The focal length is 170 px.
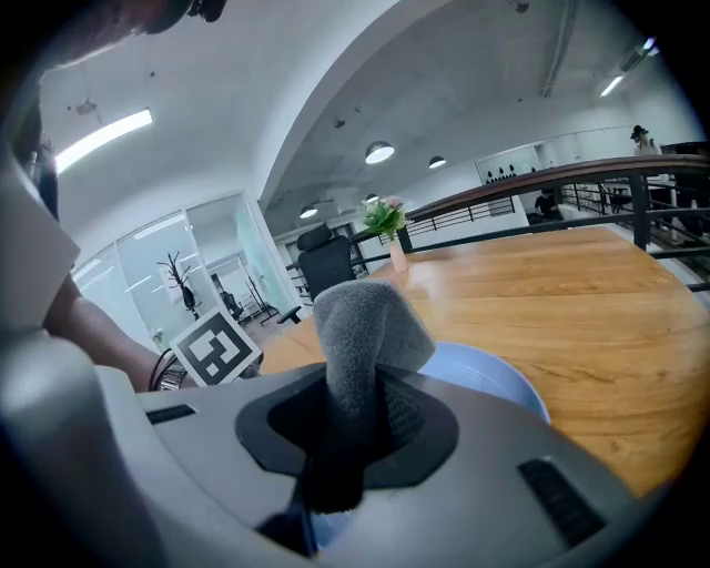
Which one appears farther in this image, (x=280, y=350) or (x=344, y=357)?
(x=280, y=350)

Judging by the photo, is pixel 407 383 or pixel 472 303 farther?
pixel 472 303

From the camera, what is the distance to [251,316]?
4322mm

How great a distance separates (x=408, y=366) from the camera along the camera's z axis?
106 millimetres

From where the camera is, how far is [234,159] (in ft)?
6.559

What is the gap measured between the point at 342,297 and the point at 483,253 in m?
0.612

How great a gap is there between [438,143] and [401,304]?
5.710m

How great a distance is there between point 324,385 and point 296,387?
21 mm

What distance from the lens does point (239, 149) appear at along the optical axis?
185.1 centimetres

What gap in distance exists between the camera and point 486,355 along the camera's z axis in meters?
0.153

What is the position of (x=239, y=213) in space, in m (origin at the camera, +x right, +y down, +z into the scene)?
(-2.177, -1.271, 2.669)

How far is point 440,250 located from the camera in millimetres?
720

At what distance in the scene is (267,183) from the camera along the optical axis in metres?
2.015

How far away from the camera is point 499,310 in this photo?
0.242 metres

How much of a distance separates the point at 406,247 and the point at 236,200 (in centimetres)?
281.5

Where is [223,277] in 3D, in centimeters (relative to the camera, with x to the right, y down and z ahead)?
(-355.6, -7.8, 387.1)

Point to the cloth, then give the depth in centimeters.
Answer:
[362, 322], 9.4 centimeters

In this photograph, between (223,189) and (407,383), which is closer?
(407,383)
